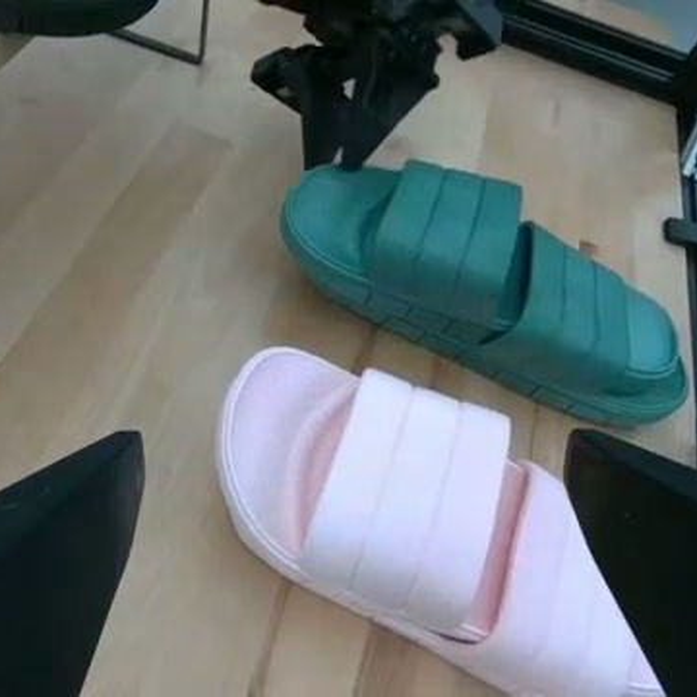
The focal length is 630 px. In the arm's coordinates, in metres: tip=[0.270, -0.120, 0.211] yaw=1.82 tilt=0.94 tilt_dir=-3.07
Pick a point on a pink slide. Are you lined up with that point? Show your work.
Pink slide: pixel (426, 492)
Going straight down, the gripper lands at: (218, 646)
Gap right in the picture ≈ 0.072 m
Gap up in the picture ≈ 0.048 m
Picture right, in the arm's axes = (cos(yaw), sin(yaw)) = (cos(1.82), sin(1.82)) = (-0.247, 0.969)
Picture up, in the arm's axes = (-sin(yaw), cos(yaw)) = (-0.969, -0.247)
Move = gap right × picture right + gap up × picture up = 0.072 × (-0.247, 0.969) + 0.048 × (-0.969, -0.247) = (-0.064, 0.058) m
Target = tip + move = (0.270, -0.120) + (-0.064, 0.058) = (0.206, -0.062) m
Distance to move = √((-0.064)² + 0.058²) = 0.086 m
Lined up (within 0.02 m)? 0.086 ≥ 0.02, so no
